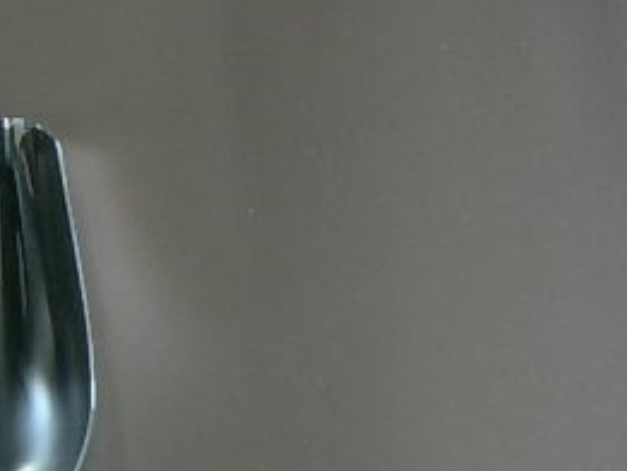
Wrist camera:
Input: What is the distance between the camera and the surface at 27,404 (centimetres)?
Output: 36.9 centimetres
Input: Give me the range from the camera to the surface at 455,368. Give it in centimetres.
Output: 36.9 centimetres
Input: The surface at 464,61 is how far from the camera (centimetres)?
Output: 37.2 centimetres
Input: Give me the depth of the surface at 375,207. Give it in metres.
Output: 0.374 metres
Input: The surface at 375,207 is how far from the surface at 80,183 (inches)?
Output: 4.0 inches
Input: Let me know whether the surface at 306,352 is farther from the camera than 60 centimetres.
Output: No
